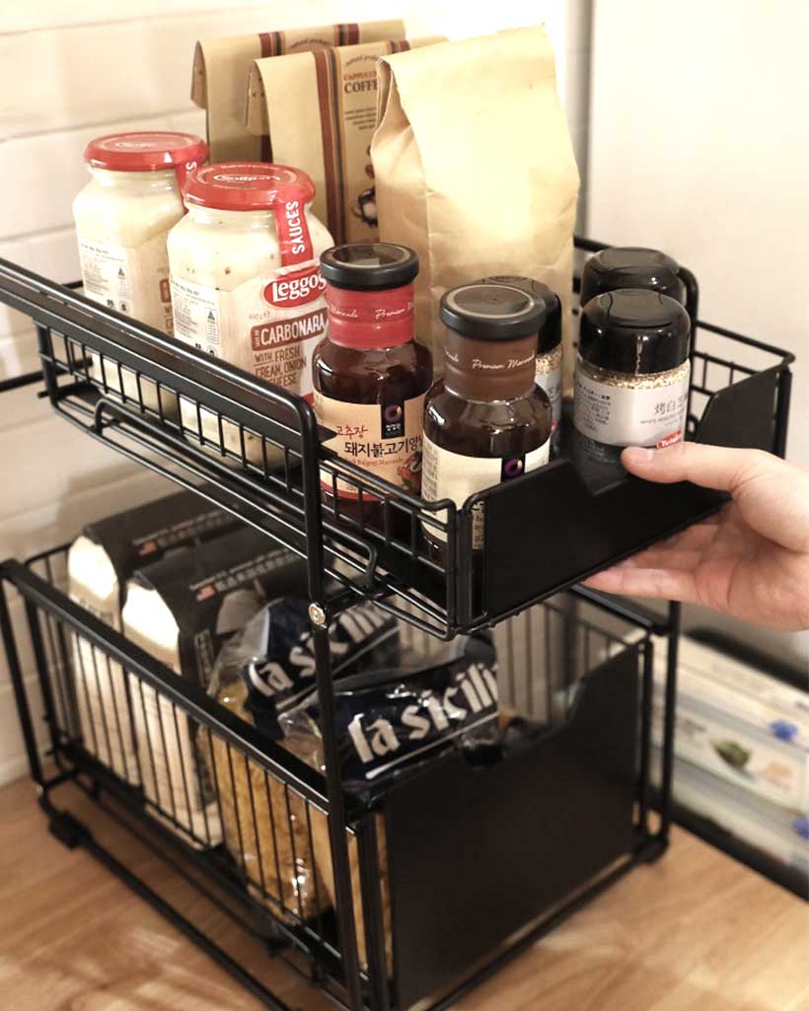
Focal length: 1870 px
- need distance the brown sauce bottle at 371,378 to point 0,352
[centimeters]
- 35.3 cm
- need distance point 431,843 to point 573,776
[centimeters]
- 13.2 cm
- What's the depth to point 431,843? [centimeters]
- 105.7 cm
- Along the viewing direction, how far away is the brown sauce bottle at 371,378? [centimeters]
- 94.0 cm
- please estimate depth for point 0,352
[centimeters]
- 119.5 cm
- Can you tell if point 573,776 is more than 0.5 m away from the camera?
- yes
